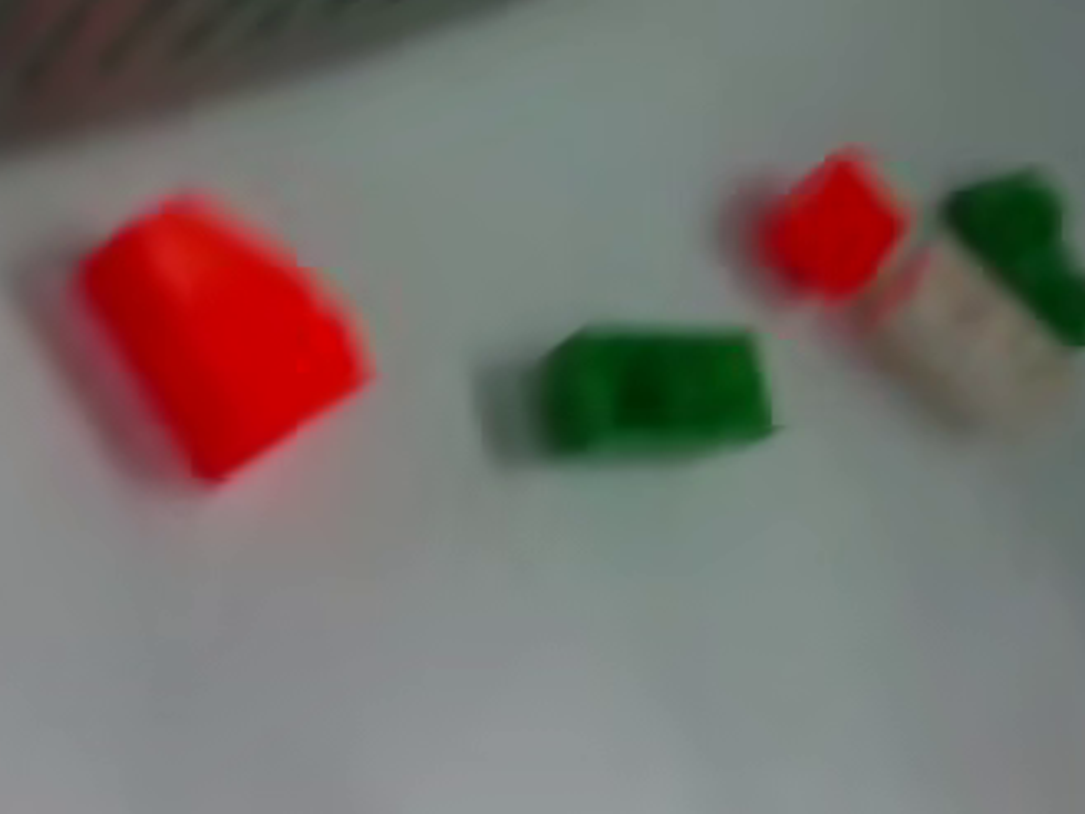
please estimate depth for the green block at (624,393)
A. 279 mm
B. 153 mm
A.
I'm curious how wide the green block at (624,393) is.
18 mm
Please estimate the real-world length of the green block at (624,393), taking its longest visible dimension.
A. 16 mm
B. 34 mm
B.
